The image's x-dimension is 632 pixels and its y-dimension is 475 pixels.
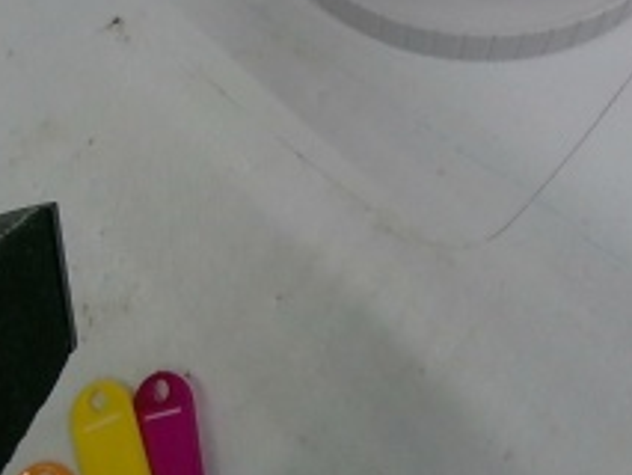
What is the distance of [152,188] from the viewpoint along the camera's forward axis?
0.227 m

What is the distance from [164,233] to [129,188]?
2.2 cm

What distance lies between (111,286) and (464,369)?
0.119 metres

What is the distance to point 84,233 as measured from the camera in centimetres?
22.4

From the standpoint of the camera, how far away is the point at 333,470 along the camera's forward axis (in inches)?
7.76

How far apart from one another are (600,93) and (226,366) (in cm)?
16.0

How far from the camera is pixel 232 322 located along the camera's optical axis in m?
0.212

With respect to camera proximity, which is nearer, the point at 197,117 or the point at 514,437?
the point at 514,437

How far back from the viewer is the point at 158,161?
230 mm

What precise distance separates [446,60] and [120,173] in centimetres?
12.6

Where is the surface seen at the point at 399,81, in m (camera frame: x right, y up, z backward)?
(0.030, 0.057, -0.234)

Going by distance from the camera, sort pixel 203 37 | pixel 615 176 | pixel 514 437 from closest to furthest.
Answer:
pixel 514 437 → pixel 615 176 → pixel 203 37

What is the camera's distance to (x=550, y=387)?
20.0 cm

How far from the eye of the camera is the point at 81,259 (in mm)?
221

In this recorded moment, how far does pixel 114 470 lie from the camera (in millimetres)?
196

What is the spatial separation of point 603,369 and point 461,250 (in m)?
0.056

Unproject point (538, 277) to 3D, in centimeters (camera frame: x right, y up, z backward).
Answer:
(7.2, -1.3, -21.0)

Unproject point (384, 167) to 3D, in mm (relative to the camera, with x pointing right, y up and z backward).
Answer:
(24, 24, -224)

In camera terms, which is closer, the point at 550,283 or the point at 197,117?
the point at 550,283

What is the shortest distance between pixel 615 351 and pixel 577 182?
0.056 m

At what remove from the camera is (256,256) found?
0.714ft

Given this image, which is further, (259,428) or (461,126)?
(461,126)

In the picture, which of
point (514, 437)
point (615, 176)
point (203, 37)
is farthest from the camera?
point (203, 37)
